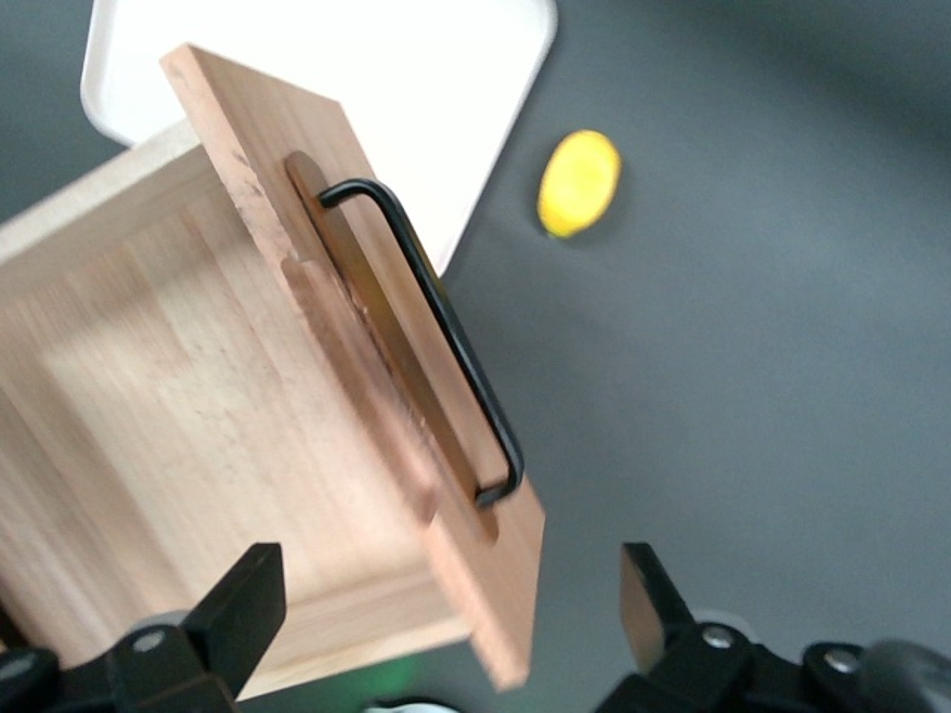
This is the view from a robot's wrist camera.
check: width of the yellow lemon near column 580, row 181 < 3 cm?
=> No
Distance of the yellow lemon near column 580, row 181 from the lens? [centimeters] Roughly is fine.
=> Roughly 44 cm from the viewpoint.
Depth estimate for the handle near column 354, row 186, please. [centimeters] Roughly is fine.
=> It's 20 cm away.
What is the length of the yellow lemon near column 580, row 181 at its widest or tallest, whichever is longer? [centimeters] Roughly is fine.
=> I'd say 8 cm.
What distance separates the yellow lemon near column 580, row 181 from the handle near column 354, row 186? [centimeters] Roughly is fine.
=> ~29 cm
